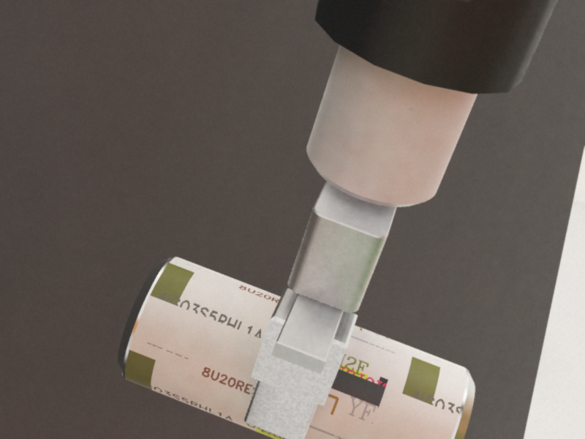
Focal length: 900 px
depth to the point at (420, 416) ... 33 cm
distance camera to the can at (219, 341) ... 34 cm
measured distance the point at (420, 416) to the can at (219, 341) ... 8 cm
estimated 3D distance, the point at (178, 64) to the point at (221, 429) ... 25 cm
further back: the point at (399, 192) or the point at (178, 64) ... the point at (178, 64)
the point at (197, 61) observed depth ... 45 cm
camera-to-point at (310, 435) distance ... 34 cm
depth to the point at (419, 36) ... 25 cm
